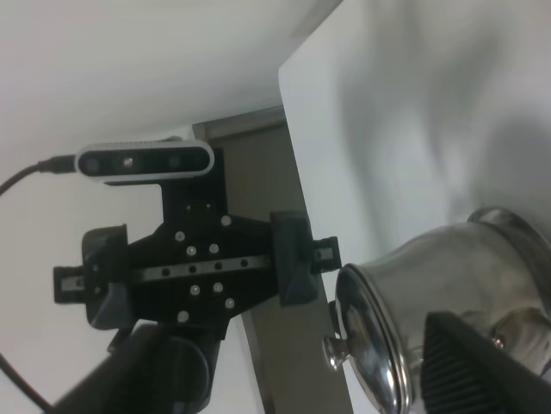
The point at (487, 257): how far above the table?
about 1.2 inches
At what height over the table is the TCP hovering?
about 5.7 inches
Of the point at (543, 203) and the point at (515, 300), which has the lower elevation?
the point at (543, 203)
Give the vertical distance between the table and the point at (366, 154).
about 0.0 inches
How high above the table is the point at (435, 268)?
about 2.1 inches
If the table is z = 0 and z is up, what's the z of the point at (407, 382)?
about 3.4 inches
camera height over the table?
about 6.4 inches
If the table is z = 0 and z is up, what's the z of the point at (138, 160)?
about 6.9 inches
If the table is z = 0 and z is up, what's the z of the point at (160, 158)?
about 6.6 inches
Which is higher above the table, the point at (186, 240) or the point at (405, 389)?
the point at (186, 240)
